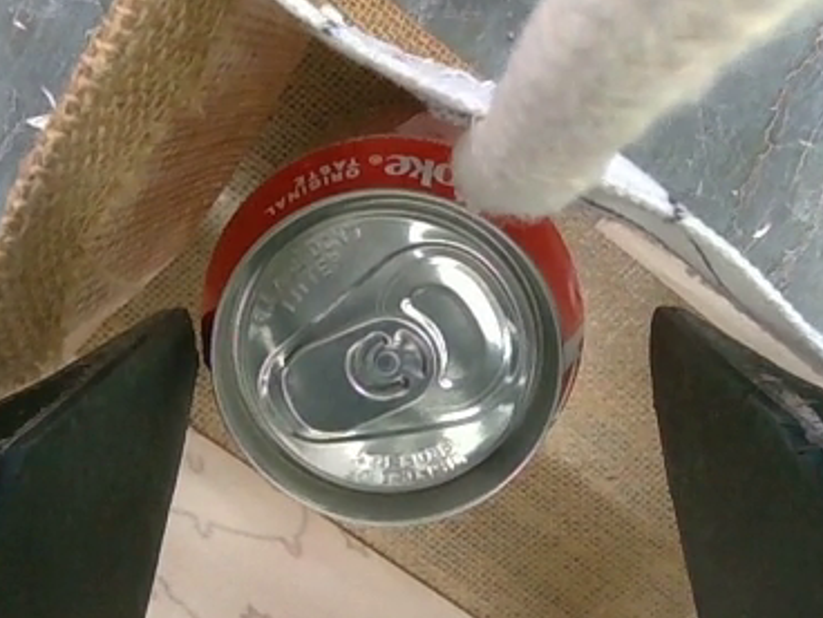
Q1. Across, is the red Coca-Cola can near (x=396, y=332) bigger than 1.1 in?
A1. Yes

